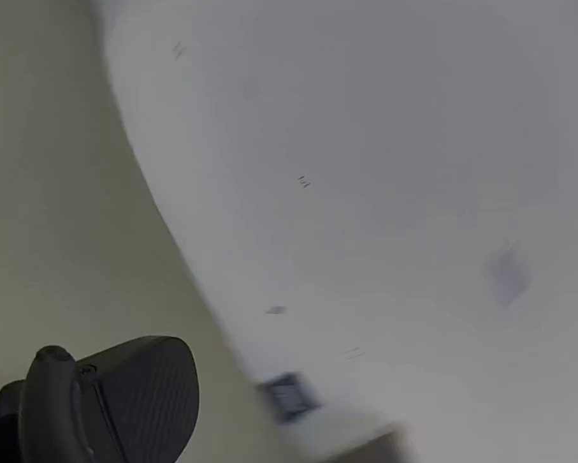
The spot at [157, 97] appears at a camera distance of 1155 millimeters.
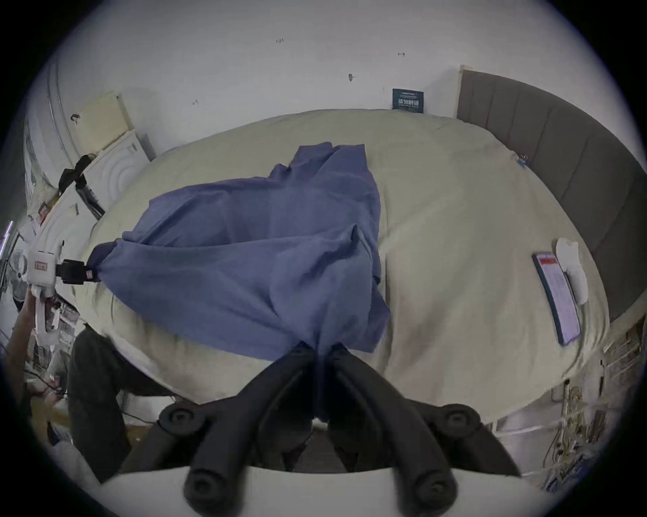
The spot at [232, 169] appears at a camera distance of 419 millimeters.
